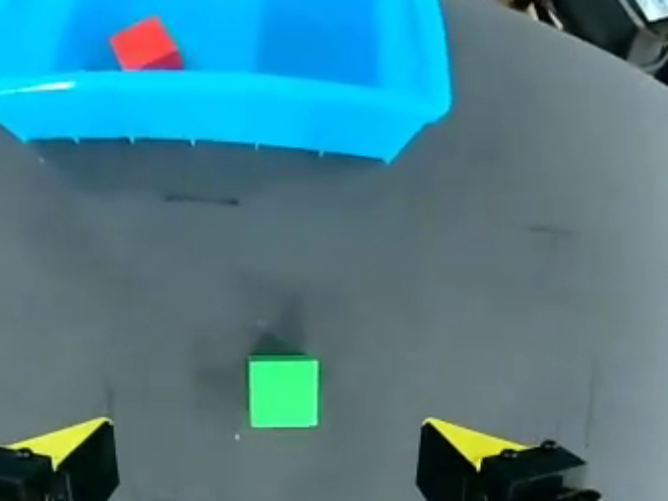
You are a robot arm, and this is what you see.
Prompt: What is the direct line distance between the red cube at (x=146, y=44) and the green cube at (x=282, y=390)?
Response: 179mm.

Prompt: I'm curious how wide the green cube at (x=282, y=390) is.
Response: 29mm.

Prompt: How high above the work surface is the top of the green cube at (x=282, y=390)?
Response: 28mm.

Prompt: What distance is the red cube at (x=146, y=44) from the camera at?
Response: 183mm.

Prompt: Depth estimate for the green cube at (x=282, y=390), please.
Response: 173mm.

